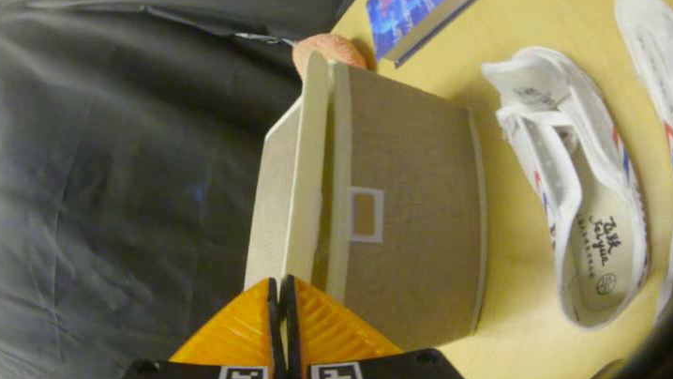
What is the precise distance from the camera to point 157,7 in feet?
2.07

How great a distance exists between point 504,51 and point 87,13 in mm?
1082

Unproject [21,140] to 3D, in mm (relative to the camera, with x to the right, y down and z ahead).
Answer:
(-822, -125, 477)

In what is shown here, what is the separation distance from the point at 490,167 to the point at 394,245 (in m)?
0.17

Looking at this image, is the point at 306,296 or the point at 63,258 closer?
the point at 306,296

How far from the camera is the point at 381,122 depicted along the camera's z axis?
0.706 ft

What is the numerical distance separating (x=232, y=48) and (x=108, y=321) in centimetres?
94.7

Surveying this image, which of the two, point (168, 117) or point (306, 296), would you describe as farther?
point (168, 117)

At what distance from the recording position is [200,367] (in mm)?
65

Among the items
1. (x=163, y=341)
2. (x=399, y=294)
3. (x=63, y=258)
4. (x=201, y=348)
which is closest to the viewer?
(x=201, y=348)

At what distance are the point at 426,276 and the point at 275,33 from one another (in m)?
0.89

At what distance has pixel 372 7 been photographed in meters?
0.47

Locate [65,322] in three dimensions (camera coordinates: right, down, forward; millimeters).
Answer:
(-651, 427, 477)

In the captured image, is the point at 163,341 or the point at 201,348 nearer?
the point at 201,348

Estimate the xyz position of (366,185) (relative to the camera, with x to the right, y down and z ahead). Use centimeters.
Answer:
(1.9, -0.3, 19.7)

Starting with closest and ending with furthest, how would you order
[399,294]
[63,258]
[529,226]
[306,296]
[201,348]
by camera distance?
1. [201,348]
2. [306,296]
3. [399,294]
4. [529,226]
5. [63,258]

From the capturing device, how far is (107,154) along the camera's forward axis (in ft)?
1.97

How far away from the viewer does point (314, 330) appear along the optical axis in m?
0.10

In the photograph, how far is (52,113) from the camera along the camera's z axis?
0.53 m

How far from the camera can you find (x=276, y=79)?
0.83 metres

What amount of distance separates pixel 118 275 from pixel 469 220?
735mm

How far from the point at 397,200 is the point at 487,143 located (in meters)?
0.17

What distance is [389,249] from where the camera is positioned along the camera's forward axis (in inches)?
7.86
